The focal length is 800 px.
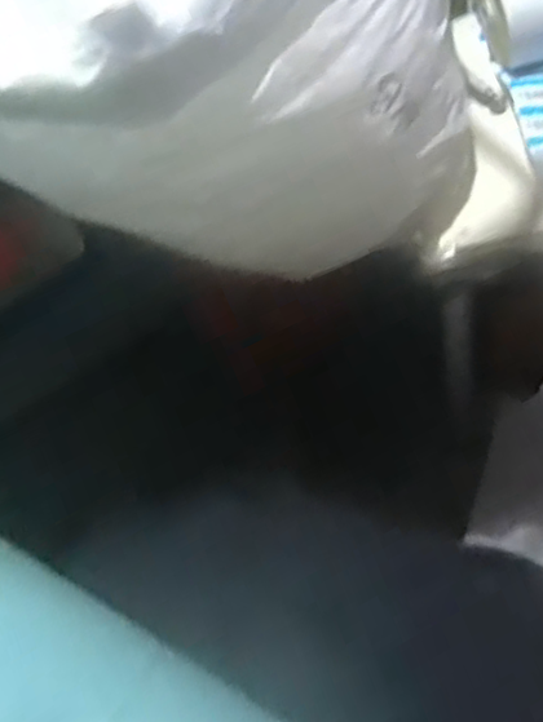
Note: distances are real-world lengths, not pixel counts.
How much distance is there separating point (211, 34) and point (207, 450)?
387 millimetres

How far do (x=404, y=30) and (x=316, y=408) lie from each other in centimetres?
36.4

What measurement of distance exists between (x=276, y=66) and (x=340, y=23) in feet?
0.151

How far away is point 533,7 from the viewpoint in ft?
1.729

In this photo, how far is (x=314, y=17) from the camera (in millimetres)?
398

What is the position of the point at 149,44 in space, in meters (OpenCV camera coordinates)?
(-0.057, -0.145, 0.354)

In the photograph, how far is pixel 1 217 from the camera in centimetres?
56.9

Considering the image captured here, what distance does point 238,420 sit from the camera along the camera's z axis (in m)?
0.701

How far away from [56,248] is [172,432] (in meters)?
0.173

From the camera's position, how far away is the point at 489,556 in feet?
1.733

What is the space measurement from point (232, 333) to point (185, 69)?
350 mm

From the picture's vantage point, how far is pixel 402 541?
1.756 feet

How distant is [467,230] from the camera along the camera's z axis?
1.830ft

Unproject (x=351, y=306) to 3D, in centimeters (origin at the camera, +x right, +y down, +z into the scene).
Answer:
(7.3, -5.1, 72.6)

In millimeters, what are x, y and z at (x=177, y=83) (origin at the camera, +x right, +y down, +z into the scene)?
(-46, -134, 374)

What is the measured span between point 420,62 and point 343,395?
0.339m

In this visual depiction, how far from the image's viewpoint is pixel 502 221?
557 mm

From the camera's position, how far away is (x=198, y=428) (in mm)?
685
